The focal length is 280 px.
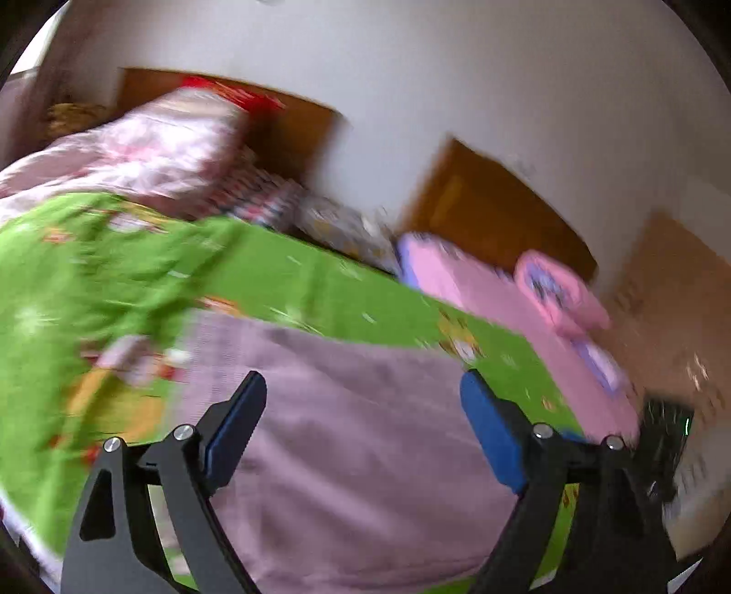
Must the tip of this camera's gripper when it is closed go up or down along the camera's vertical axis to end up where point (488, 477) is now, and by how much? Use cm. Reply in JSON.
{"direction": "down", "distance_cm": 13.5}

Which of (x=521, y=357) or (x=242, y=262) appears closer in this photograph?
(x=242, y=262)

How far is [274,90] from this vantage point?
1097 mm

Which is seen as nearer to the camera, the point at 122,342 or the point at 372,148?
the point at 122,342

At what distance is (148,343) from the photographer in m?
0.207

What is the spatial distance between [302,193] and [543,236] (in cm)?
156.1

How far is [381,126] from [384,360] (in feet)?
4.652

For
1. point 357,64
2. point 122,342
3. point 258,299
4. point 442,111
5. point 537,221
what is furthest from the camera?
point 537,221

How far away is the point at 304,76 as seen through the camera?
1101mm

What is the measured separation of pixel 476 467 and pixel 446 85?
1.669 meters

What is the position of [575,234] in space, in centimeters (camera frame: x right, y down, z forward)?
(161.5, -50.6, 167.4)

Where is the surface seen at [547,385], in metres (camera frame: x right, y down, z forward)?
(0.431, 0.200, 0.541)

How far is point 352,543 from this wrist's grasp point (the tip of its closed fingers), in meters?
0.125

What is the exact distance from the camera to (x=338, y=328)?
372 mm

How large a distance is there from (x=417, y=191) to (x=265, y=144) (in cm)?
88.5

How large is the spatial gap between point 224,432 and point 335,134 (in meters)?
1.554

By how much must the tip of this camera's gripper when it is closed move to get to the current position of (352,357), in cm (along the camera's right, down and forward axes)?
(-1.1, 2.1, 14.7)

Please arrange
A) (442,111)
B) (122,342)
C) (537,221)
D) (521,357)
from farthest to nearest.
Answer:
1. (537,221)
2. (442,111)
3. (521,357)
4. (122,342)

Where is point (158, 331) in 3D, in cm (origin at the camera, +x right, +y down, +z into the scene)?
(-20.1, 3.0, 22.2)

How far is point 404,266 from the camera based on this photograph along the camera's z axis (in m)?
1.347

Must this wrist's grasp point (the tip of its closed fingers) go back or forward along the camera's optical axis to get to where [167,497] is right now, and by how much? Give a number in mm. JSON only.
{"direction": "back", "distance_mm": 89}

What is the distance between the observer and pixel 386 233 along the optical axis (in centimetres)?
146.1

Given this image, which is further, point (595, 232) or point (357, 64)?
point (595, 232)

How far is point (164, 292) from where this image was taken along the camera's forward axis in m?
0.254

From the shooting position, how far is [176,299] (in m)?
0.259

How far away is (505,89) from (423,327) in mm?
1631

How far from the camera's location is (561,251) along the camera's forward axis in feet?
5.535
